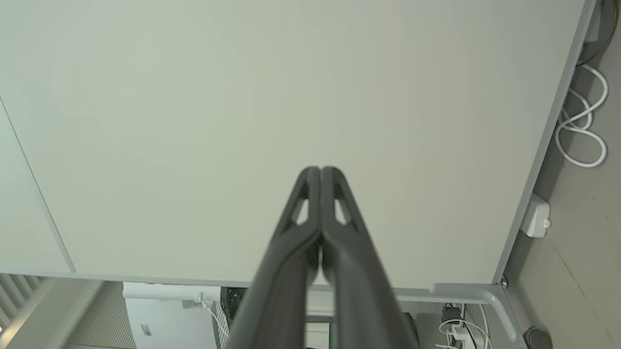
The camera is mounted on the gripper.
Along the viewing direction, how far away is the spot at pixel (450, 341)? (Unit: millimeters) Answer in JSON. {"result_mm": 1407}
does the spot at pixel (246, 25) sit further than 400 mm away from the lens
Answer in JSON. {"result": true}
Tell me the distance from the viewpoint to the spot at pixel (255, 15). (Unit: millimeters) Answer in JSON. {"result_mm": 644}
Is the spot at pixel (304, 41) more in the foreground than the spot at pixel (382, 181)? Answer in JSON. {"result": true}
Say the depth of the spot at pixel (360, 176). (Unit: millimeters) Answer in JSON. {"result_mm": 817}
